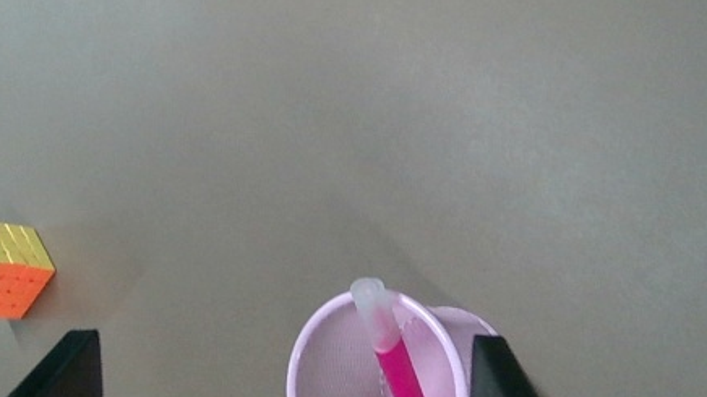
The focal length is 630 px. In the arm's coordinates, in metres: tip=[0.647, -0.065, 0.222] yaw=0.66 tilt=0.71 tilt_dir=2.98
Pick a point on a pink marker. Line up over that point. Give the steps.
Pink marker: pixel (373, 300)
Spot straight below the gripper: (518, 383)
Offset right in the image ≈ -0.028 m
Offset up in the image ≈ 0.034 m
Image right, in the arm's axes = (cos(yaw), sin(yaw)) = (cos(0.66), sin(0.66)) = (0.790, 0.613)
Image up, in the arm's axes = (-sin(yaw), cos(yaw)) = (-0.613, 0.790)
Move = offset right × image right + offset up × image up = -0.028 × (0.790, 0.613) + 0.034 × (-0.613, 0.790) = (-0.043, 0.010) m
New position = tip + move = (0.647, -0.065) + (-0.043, 0.010) = (0.604, -0.055) m
Distance to move = √((-0.043)² + 0.010²) = 0.044 m
Lined up already (within 0.02 m)? 0.044 ≥ 0.02, so no
